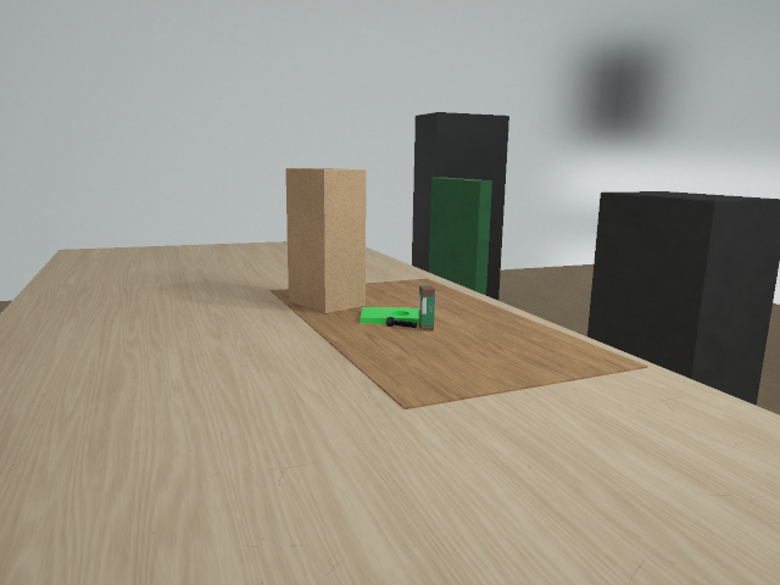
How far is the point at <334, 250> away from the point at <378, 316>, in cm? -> 12.4
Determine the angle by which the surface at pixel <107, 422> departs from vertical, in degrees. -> 90
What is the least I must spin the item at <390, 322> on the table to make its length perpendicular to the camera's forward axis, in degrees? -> 27
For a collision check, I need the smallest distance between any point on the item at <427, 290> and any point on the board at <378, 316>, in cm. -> 0.8
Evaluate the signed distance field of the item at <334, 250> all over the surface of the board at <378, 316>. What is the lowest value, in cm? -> 2.9
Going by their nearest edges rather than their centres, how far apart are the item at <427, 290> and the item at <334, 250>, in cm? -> 13.8
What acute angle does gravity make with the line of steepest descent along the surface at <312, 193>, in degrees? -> 0
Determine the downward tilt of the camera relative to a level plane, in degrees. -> 13
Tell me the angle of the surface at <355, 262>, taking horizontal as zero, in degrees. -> 90
